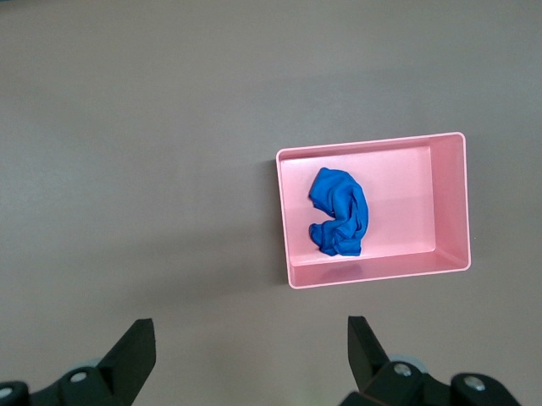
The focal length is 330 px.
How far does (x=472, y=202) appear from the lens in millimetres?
652

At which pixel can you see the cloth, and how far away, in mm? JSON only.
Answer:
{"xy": [339, 212], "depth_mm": 608}

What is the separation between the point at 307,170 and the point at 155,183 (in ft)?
0.983

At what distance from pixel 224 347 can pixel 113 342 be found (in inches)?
9.05

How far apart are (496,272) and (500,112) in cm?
32.3

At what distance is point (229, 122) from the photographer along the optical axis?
631mm

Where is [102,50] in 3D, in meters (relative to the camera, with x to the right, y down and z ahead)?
(-0.323, -0.292, 0.614)

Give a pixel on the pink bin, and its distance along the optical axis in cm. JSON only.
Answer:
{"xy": [373, 275], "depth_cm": 58.6}

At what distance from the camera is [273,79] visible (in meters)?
0.623

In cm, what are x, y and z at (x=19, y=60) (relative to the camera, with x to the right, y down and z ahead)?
(-48.0, -27.2, 61.4)

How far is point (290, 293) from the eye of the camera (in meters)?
0.668

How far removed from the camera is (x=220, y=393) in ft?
2.259

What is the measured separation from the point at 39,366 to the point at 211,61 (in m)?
0.716

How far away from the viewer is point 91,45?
61.2cm

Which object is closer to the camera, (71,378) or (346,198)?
(71,378)

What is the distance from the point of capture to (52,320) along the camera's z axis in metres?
0.667

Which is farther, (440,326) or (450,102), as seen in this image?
(440,326)

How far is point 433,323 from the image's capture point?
67.8 centimetres

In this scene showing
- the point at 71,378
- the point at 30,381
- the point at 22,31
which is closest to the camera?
the point at 71,378
